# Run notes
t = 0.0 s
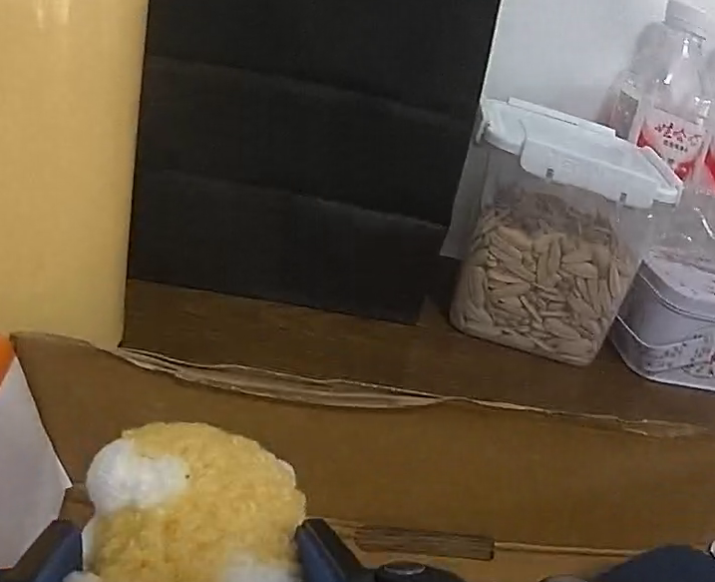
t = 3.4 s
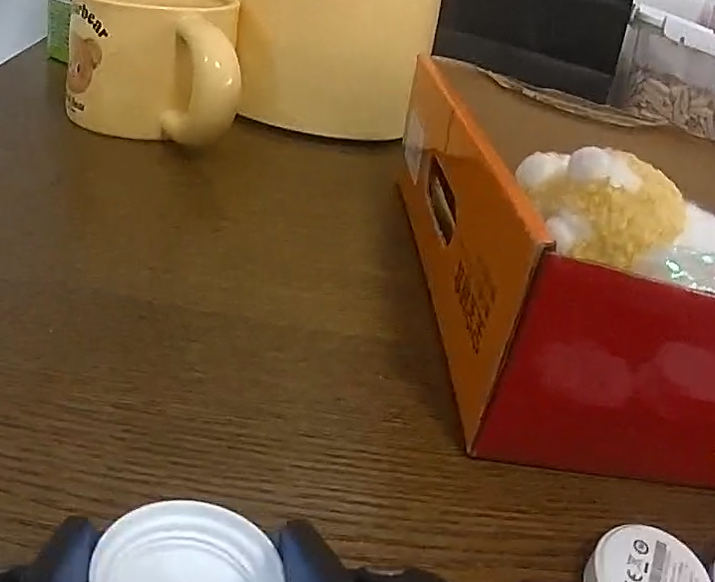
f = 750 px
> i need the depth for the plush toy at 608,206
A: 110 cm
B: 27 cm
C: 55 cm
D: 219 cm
B
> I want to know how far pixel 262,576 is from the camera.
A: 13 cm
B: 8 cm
A
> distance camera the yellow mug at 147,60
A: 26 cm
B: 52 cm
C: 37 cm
C
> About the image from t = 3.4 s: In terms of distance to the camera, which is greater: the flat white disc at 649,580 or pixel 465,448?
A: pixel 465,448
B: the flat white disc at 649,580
A
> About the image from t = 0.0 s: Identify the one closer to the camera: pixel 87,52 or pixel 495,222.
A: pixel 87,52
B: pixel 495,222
A
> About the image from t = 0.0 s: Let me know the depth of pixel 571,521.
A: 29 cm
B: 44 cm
A
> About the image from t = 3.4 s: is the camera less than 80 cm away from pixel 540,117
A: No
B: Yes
B
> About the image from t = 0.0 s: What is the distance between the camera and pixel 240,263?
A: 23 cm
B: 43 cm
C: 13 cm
B
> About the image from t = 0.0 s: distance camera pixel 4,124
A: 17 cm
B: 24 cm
B
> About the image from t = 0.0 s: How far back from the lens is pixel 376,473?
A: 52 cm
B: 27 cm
B
